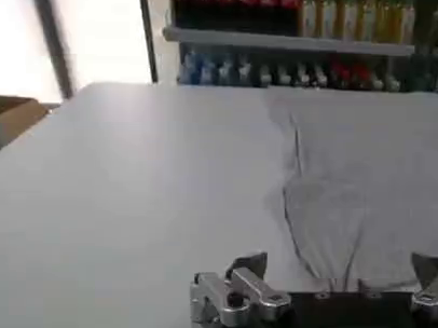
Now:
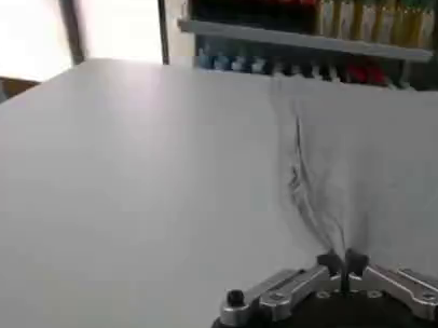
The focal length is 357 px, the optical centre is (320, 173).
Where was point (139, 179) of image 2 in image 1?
[159, 202]
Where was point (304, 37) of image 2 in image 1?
[289, 39]
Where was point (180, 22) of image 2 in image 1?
[165, 31]
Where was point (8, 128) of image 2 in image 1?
[29, 162]
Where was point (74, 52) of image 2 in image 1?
[58, 66]
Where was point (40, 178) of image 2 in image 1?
[70, 208]
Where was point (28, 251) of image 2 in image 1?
[76, 277]
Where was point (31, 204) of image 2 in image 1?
[68, 233]
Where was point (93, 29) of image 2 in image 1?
[75, 41]
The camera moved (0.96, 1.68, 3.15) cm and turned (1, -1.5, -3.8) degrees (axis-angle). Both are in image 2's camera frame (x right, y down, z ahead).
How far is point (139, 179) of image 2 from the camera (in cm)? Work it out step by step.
Match in image 1: (159, 202)
Lens distortion: small
Without the rotation = (159, 202) rotated by (-1, 1.5, 3.8) degrees = (168, 198)
Disparity in x = 168 - 139 = 29 px
Pixels from centre = 168 - 320 = -152 px
Depth = (focal length * move right - pixels from centre * move ahead) / disparity = (357 * 0.96 - (-152) * 3.15) / 29 = (342.72 - (-478.8)) / 29 = 821.52 / 29 = 28.3 cm
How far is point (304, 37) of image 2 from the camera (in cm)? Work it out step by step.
Match in image 1: (289, 39)
Lens distortion: small
Without the rotation = (289, 39) rotated by (-1, 1.5, 3.8) degrees = (307, 45)
Disparity in y = 45 - 37 = 8 px, too small to triangulate
Estimated depth ~ 120.9 cm
